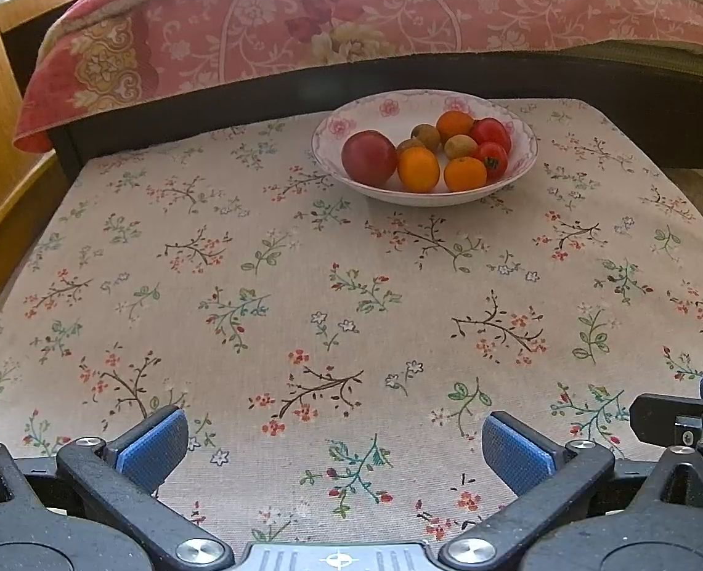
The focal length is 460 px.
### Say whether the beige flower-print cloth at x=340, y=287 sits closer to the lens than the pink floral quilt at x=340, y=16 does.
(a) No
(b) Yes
(b)

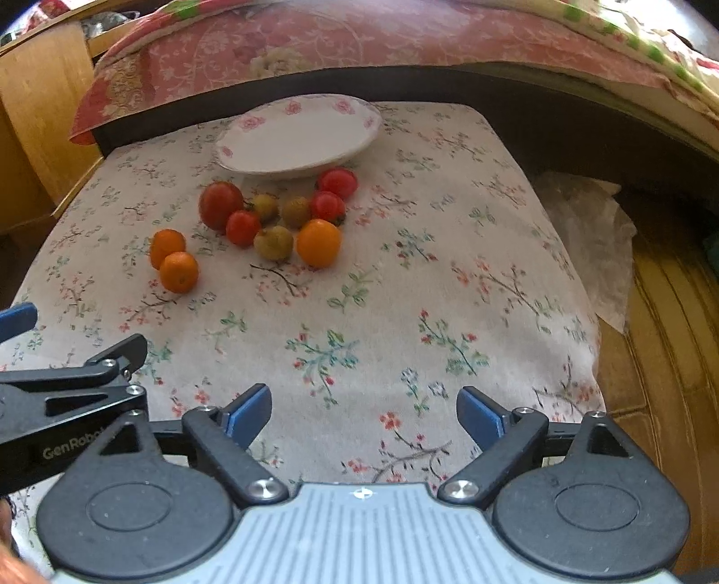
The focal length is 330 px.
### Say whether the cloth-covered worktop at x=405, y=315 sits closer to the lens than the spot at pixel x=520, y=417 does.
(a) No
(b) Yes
(a)

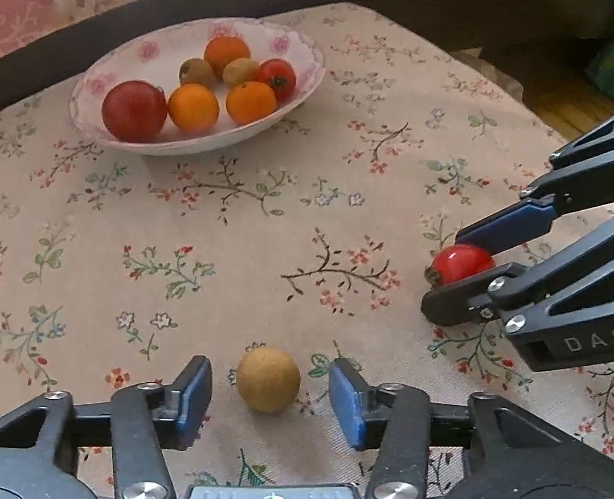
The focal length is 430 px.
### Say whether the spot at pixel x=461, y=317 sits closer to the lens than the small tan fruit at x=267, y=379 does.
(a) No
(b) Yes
(a)

